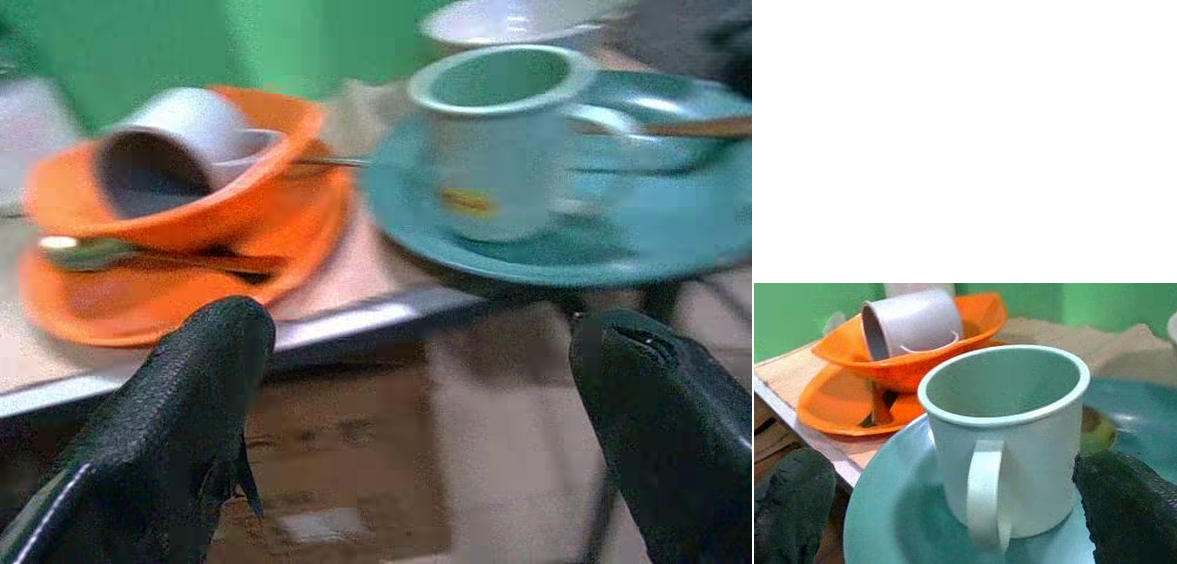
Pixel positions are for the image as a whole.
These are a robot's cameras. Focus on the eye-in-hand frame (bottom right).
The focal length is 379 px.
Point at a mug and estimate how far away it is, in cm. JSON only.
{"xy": [1005, 444], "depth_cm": 15.7}
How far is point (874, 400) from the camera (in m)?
0.349
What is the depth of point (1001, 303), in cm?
36.1
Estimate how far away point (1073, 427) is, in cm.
17.1
